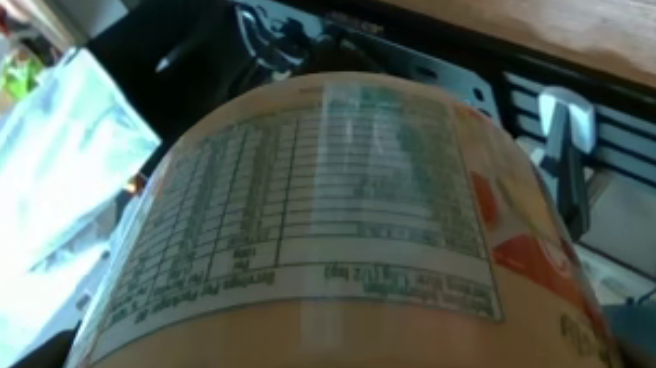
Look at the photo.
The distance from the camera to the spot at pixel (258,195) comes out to 85 mm.
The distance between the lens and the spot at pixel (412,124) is 95 mm.
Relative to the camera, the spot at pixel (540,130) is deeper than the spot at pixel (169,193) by 278 mm.
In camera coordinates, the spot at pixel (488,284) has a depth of 76 mm.
